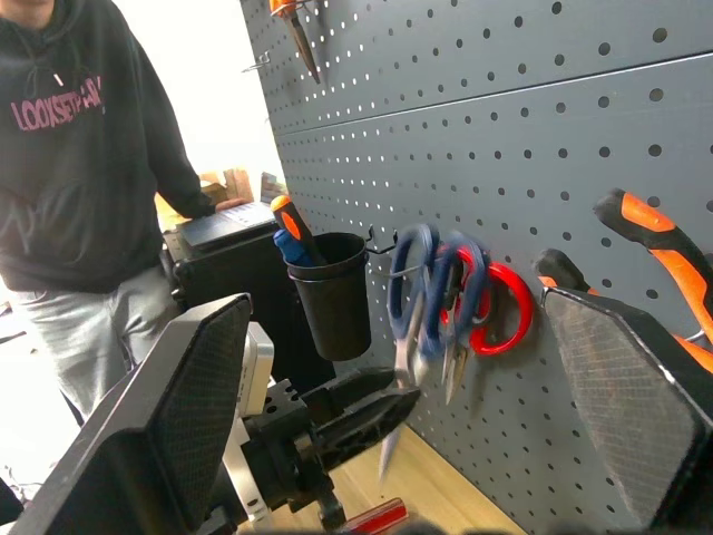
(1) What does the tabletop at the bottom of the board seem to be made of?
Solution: It seems to be made of light-coloured wood.
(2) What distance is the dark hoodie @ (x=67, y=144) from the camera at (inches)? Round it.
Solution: Roughly 33 inches.
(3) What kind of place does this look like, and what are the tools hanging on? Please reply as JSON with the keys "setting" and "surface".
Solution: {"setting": "workshop or workspace", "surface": "grey pegboard"}
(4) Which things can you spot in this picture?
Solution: I can see scissors with blue and red handles, orange-and-black handled tools, a black cup holding tools, a pegboard, black gripper parts and a person in a hoodie.
